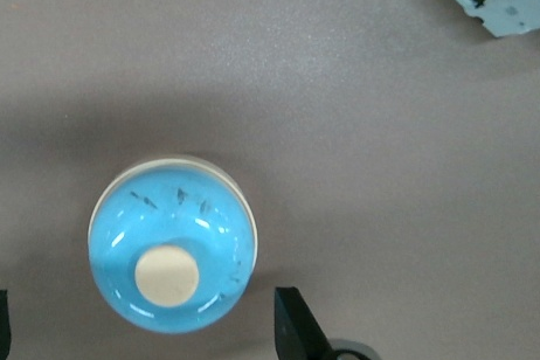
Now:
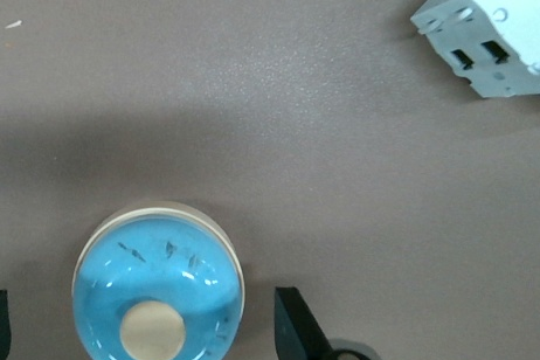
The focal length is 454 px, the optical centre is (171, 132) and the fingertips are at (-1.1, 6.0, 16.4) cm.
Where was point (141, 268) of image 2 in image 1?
[153, 215]
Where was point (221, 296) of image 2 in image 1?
[233, 242]
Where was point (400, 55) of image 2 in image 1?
out of view
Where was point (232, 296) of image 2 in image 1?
[244, 241]
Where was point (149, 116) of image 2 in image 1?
[156, 70]
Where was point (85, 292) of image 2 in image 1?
[100, 245]
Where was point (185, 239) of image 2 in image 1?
[195, 186]
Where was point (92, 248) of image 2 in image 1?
[104, 203]
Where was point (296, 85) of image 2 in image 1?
[303, 33]
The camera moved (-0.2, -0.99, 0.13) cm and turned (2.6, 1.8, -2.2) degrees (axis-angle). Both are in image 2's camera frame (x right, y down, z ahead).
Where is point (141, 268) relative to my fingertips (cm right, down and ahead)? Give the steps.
Match in image 1: (153, 215)
Lens distortion: small
Corrected for the turn = (153, 215) rotated by (-2.6, -1.8, 2.2) degrees = (135, 236)
Parallax in y = 236 - 268 = -32 px
Pixels from centre = 236 - 132 = 104 px
Depth = (focal length * move down - pixels from centre * move ahead) / parallax = (454 * (-0.99) - 104 * 0.13) / (-32) = (-449.46 - 13.52) / (-32) = -462.98 / (-32) = 14.5 cm
Right of the camera = (x - centre x) * depth / focal length = (141 - 171) * 14.5 / 454 = -1.0 cm
Down from the camera = (y - centre y) * depth / focal length = (268 - 132) * 14.5 / 454 = 4.3 cm
From the fingertips = (right, down, depth) - fingertips = (-1.0, 4.3, 14.5) - (-1.1, 6.0, 16.4) = (0.1, -1.7, -1.9) cm
Between the fingers? no
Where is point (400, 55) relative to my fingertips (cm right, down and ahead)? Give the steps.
Match in image 1: out of view, so can't triangulate
Estimated depth ≈ 17.1 cm
Right of the camera = (x - centre x) * depth / focal length = (400 - 171) * 17.1 / 454 = 8.6 cm
Down from the camera = (y - centre y) * depth / focal length = (55 - 132) * 17.1 / 454 = -2.9 cm
From the fingertips = (right, down, depth) - fingertips = (8.6, -2.9, 17.1) - (-1.1, 6.0, 16.4) = (9.7, -8.9, 0.7) cm
Between the fingers? no
